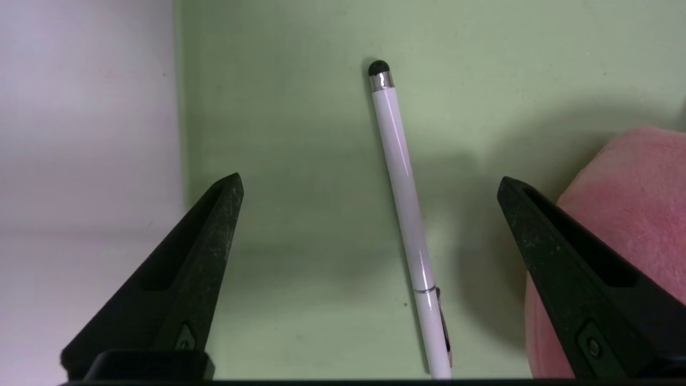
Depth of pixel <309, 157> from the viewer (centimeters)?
14.1
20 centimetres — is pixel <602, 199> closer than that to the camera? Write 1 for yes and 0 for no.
1
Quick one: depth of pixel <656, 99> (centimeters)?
14.4
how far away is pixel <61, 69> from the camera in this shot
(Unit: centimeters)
13.3
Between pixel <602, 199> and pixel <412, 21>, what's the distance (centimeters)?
9.3
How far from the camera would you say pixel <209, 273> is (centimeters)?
9.2
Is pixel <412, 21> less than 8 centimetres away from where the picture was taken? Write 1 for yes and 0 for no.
0
